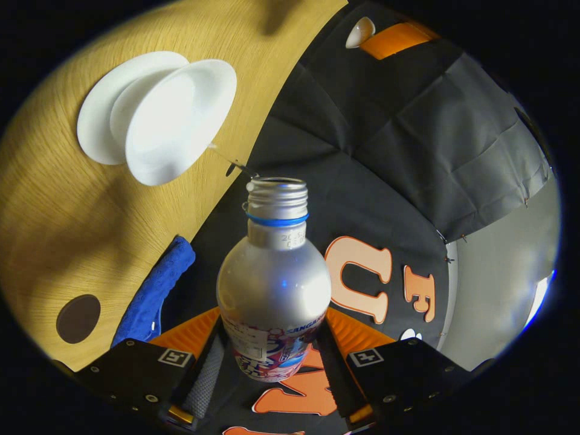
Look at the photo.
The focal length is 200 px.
From this vantage point, how far off is the point at (156, 281)? (Unit: centimetres) The point at (156, 281) sits about 24.7 cm away.
is the cloth at (153, 293) further away than 20 cm from cam
(Y/N) Y
The point at (118, 260) or the point at (287, 247), farther from camera? It would be the point at (118, 260).
